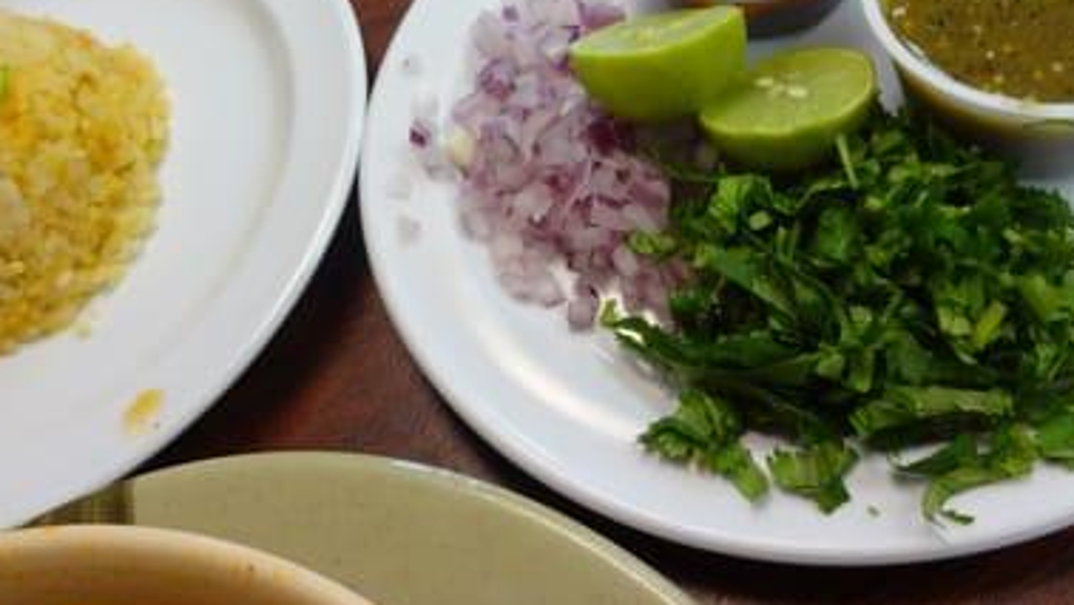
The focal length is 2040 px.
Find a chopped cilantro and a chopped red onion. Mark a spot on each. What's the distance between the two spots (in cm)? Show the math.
Chopped cilantro: at (882, 319), depth ≈ 42.2 cm
Chopped red onion: at (552, 166), depth ≈ 47.4 cm
Difference in the image plane ≈ 7.4 cm
Depth difference = 47.4 − 42.2 = 5.2 cm
Distance = √(difference in the image plane² + depth difference²) = √(7.4² + 5.2²) = 9.0 cm
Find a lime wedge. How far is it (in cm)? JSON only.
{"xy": [791, 109], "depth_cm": 45.2}
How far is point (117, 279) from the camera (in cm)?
51.3
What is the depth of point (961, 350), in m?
0.417
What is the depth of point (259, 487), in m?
0.397
